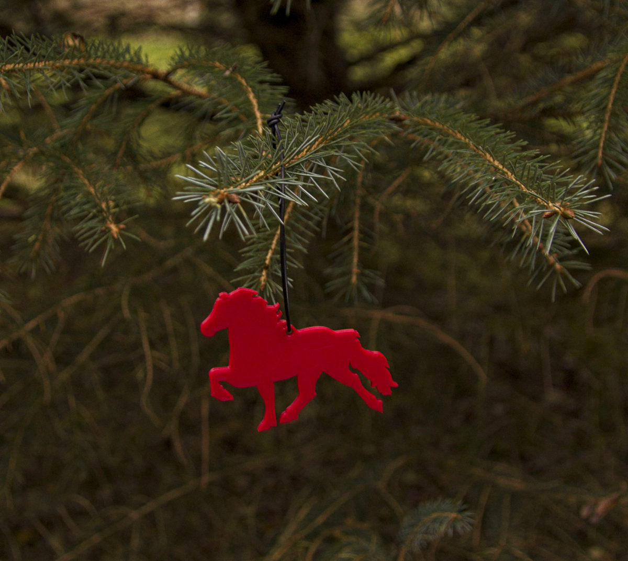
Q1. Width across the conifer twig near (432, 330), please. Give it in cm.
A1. 0.6 cm

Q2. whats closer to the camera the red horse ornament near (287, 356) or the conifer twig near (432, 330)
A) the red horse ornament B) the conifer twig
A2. A

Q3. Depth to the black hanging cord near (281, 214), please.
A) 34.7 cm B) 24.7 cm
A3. B

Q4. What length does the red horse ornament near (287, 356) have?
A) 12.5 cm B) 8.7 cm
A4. B

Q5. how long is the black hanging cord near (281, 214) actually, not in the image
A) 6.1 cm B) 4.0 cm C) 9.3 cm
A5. C

